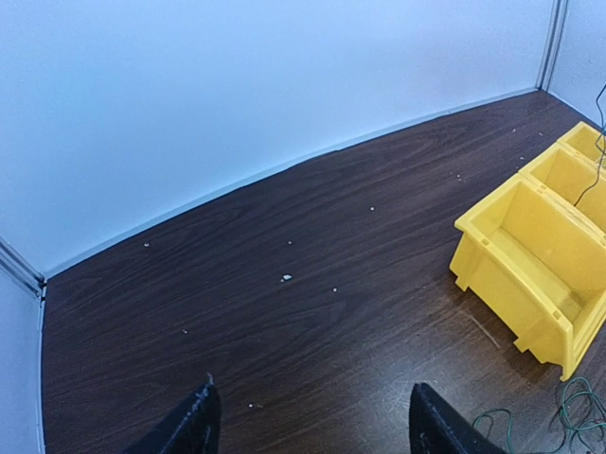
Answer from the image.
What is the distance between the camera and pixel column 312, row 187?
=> Somewhere near 17.1 inches.
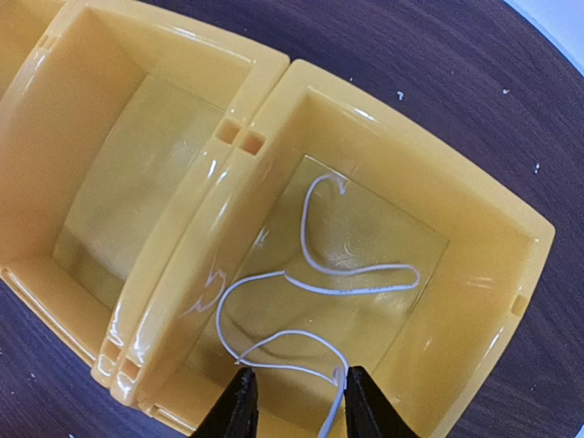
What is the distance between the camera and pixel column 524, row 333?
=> Somewhere near 6.4 inches.
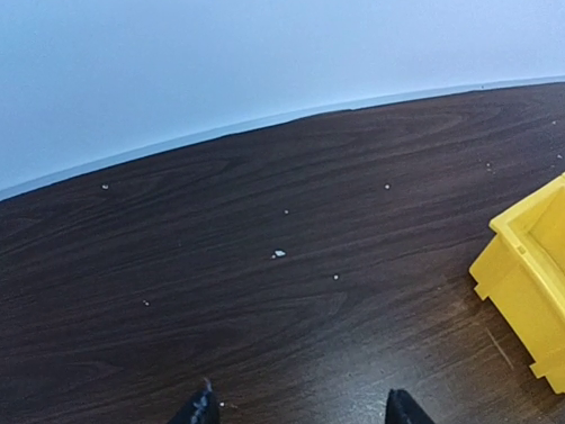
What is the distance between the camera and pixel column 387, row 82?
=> Somewhere near 19.7 inches.
